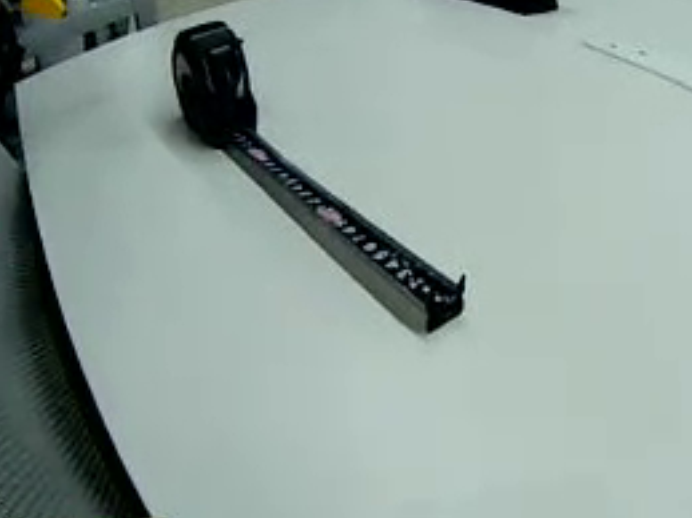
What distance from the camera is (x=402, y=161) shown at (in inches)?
15.84

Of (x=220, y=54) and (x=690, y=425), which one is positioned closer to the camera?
(x=690, y=425)

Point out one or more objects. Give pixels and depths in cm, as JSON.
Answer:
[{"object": "tape measure", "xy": [215, 76], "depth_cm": 40.5}]

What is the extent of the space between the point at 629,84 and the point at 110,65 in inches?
23.30

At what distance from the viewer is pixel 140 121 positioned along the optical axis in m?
0.490

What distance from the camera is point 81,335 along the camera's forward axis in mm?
296

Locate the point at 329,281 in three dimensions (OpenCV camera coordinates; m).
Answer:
(-0.009, 0.012, 0.313)

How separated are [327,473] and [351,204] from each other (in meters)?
0.188

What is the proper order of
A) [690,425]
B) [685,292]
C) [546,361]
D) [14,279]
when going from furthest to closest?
[14,279] > [685,292] > [546,361] > [690,425]

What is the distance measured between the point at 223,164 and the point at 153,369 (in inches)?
7.46

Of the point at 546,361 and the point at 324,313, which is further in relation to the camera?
the point at 324,313

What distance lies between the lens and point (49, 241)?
0.365 m

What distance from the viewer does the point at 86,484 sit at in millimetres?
229

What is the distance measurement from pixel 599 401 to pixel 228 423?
0.171 meters

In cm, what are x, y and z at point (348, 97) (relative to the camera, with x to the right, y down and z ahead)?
(-0.2, -14.2, 49.1)

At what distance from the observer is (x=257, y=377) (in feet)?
0.876

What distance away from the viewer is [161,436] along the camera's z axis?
0.803 ft

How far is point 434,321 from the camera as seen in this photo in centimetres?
27.7
